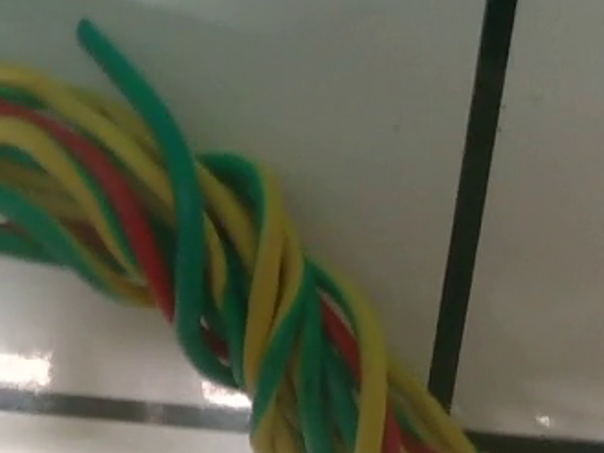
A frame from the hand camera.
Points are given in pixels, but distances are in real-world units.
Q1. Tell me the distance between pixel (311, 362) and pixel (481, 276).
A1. I get 1.2 in.

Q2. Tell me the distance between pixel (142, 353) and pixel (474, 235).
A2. I get 2.0 in.

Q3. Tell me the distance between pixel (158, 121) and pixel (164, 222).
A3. I get 0.5 in.

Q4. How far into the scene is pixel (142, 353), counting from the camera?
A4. That's 4.2 in.

